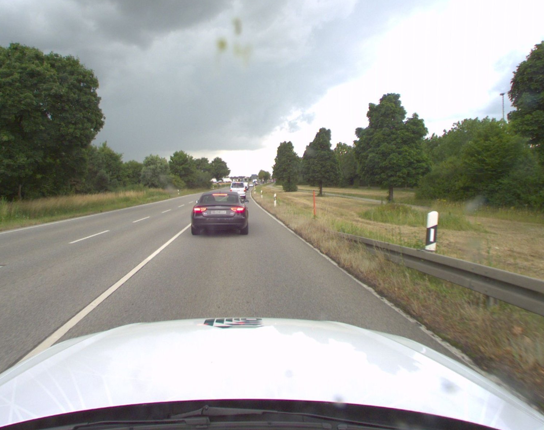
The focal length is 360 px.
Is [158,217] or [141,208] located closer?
[158,217]

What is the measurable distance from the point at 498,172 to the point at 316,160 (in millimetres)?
22901

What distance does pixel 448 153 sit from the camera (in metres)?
48.6

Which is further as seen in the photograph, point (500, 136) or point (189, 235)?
point (500, 136)

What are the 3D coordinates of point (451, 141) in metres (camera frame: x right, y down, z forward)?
(22.90, -9.63, 48.84)

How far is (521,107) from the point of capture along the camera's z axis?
17572 millimetres

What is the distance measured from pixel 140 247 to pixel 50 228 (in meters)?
6.64

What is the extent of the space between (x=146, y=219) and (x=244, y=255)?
10.7 m

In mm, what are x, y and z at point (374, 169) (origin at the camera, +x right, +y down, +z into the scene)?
(9159, -4167, 33734)

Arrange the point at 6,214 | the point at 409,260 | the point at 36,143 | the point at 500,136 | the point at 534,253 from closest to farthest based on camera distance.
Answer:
the point at 409,260, the point at 534,253, the point at 6,214, the point at 36,143, the point at 500,136

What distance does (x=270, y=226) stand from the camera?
1366cm

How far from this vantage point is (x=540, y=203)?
32032 mm

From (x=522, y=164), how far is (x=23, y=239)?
39.8 m

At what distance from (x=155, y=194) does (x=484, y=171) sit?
37.0 m

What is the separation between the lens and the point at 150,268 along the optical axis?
6.68 m

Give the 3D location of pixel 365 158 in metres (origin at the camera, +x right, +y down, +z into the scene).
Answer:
(8.57, -5.31, 34.44)

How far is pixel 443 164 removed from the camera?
43.6 m

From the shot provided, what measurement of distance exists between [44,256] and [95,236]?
132 inches

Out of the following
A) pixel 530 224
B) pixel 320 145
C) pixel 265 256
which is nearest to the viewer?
pixel 265 256

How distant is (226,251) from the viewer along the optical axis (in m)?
8.57

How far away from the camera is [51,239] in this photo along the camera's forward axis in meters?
10.2

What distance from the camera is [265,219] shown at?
1664 cm

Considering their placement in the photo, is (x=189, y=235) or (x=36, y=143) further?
(x=36, y=143)
